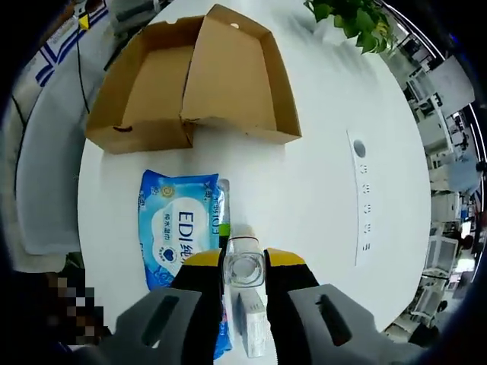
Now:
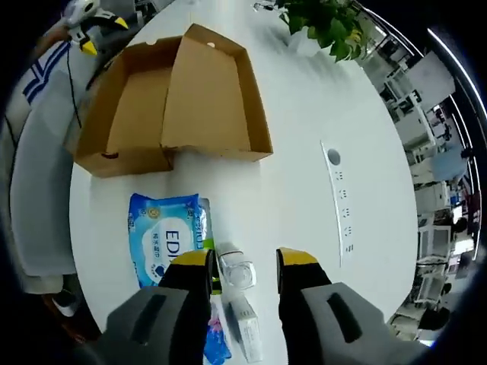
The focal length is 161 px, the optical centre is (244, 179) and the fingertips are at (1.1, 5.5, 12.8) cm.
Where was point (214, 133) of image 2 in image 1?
[240, 109]
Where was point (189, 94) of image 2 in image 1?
[212, 68]
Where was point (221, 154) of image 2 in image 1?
[246, 132]
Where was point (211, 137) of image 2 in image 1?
[236, 112]
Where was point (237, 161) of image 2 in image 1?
[261, 143]
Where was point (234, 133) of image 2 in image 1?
[260, 111]
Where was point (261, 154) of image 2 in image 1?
[288, 137]
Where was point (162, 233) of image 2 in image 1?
[175, 214]
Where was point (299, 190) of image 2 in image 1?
[324, 179]
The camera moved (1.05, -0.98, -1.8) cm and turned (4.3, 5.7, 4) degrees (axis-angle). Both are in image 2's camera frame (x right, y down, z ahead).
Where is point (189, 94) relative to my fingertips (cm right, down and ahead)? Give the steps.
Match in image 1: (212, 68)
Lens distortion: too large to triangulate
Depth ≈ 20.6 cm
Right of the camera ≈ -8.3 cm
Down from the camera ≈ -12.8 cm
Offset = (right, down, depth) − fingertips = (-8.3, -12.8, 20.6) − (1.1, 5.5, 12.8) = (-9.4, -18.3, 7.8) cm
Would closing now pinch that exact spot? no
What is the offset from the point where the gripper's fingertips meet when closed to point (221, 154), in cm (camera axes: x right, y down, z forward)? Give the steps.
Match in image 1: (246, 132)
Lens distortion: small
Without the rotation = (246, 132) rotated by (-4.3, -5.7, -4) degrees = (227, 145)
Parallax in y = 145 − 154 = -9 px, too small to triangulate
Depth ≈ 21.2 cm
Right of the camera = (x − centre x) × depth ÷ focal length = (221 − 244) × 21.2 ÷ 161 = -3.0 cm
Down from the camera = (y − centre y) × depth ÷ focal length = (154 − 179) × 21.2 ÷ 161 = -3.3 cm
Offset = (right, down, depth) − fingertips = (-3.0, -3.3, 21.2) − (1.1, 5.5, 12.8) = (-4.1, -8.8, 8.4) cm
Would closing now pinch that exact spot? no
